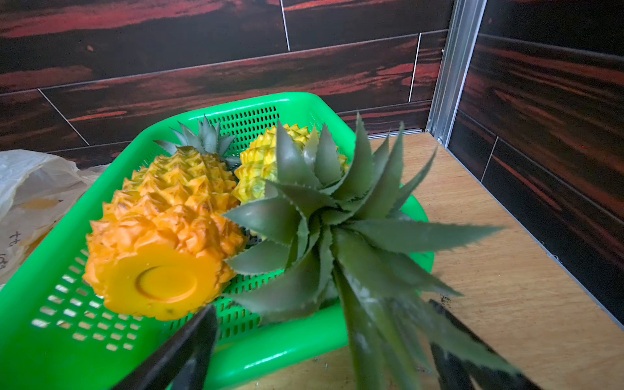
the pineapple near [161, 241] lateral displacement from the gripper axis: Left: 103 millimeters
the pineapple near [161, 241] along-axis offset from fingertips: 52 millimeters
